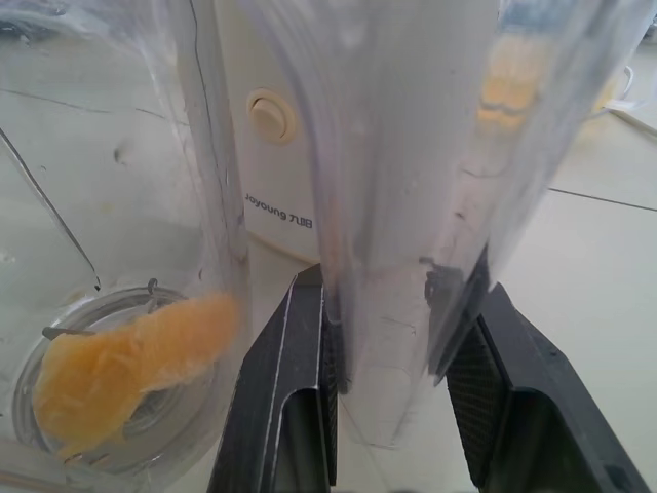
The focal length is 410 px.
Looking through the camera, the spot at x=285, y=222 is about 0.141 metres away.
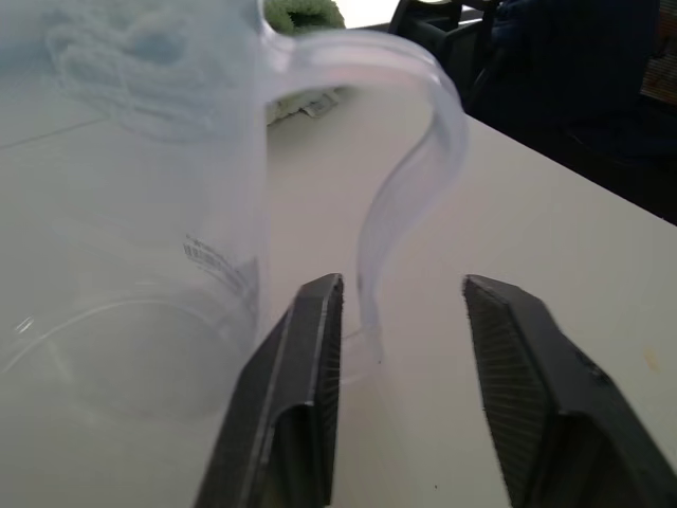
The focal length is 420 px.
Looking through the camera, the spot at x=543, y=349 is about 0.066 metres away.
